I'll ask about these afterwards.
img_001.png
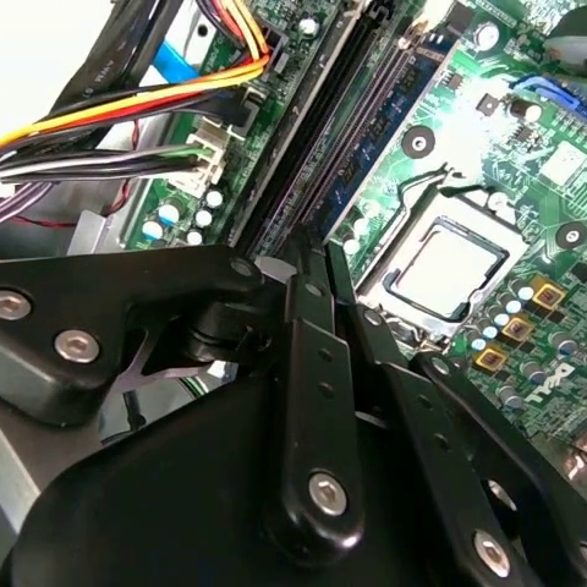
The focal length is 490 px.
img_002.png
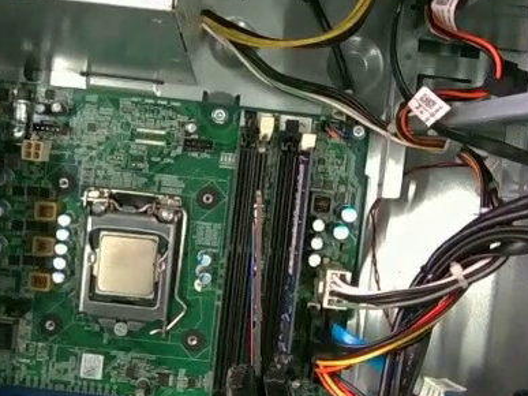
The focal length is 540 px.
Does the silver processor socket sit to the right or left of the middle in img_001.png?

right

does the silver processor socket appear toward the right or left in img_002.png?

left

